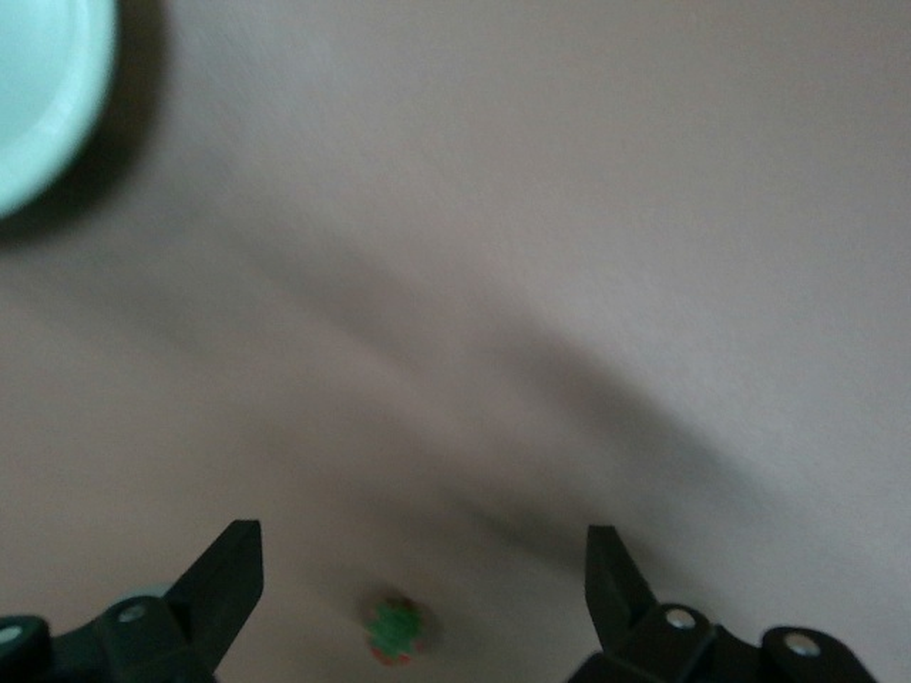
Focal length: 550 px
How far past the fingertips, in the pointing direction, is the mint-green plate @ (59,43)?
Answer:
Around 3.2in forward.
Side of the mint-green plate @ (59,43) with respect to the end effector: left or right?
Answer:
Left, judging by the image.
